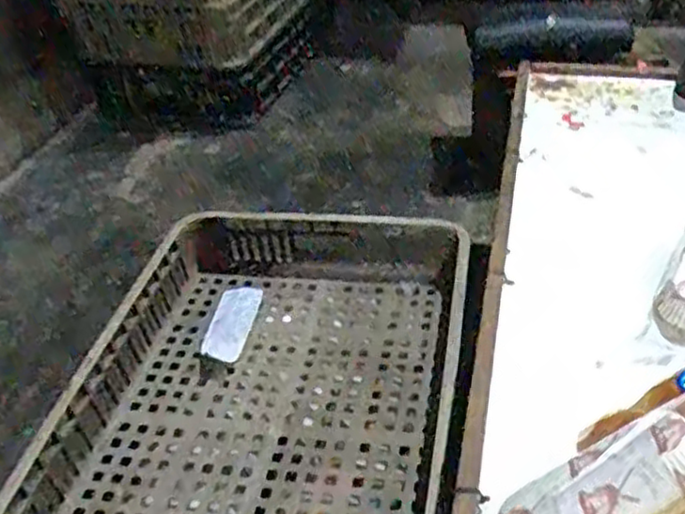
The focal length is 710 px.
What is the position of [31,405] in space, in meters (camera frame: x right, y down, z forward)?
(-0.461, 0.222, 1.100)

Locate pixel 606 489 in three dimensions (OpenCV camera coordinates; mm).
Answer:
(161, 142, 419)

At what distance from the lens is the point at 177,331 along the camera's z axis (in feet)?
3.134

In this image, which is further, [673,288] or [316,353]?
[316,353]

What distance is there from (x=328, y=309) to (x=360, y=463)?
0.823ft

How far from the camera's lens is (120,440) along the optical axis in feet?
2.732

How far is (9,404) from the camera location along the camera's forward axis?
1.087m

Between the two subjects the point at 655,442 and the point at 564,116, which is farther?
the point at 564,116

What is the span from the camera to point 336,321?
0.950 metres

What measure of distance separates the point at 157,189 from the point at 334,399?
0.796 meters

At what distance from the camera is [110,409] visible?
87.9cm

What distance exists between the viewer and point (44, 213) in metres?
1.508

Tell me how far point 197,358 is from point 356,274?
0.239 metres

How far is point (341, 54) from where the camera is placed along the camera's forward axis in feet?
5.797

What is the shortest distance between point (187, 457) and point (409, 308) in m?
0.328

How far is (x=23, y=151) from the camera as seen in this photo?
4.365 feet

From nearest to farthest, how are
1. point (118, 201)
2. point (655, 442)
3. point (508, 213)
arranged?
point (655, 442), point (508, 213), point (118, 201)

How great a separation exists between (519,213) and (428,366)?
22.9cm

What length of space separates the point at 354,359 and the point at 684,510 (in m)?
0.523

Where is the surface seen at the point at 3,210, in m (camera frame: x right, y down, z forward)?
(-0.679, -0.093, 1.499)

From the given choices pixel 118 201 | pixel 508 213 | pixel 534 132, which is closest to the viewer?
pixel 508 213

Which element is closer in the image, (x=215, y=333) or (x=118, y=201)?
(x=215, y=333)

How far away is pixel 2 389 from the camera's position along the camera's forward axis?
1.072 metres
